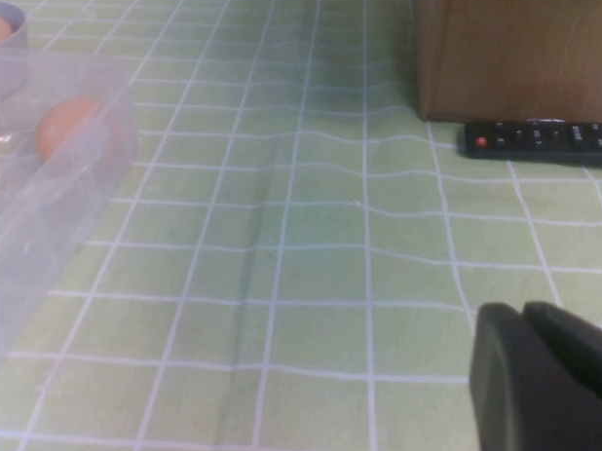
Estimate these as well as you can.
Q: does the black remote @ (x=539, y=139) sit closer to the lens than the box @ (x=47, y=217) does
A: No
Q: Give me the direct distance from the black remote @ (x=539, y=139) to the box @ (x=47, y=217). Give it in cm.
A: 30.6 centimeters
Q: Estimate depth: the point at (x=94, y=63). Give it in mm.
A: 362 millimeters
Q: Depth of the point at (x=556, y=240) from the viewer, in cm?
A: 33.0 centimeters
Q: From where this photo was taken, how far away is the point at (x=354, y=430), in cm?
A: 24.2 centimeters
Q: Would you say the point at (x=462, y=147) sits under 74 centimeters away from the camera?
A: Yes
